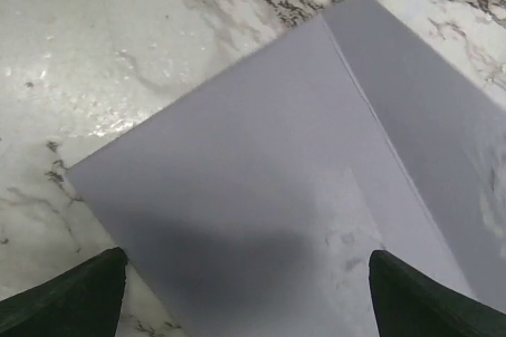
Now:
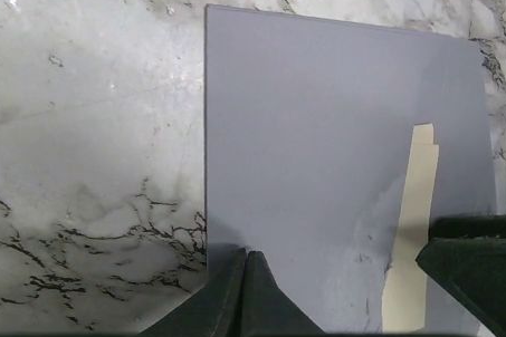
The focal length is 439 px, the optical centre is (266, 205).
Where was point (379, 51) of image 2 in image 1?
[485, 162]
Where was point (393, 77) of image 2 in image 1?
[499, 183]
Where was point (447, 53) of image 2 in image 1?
out of view
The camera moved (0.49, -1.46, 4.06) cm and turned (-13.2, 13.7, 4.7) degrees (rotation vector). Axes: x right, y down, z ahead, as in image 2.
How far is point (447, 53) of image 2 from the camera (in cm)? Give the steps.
In image 1: out of view, so can't triangulate
Depth by eye ≈ 18.4 cm
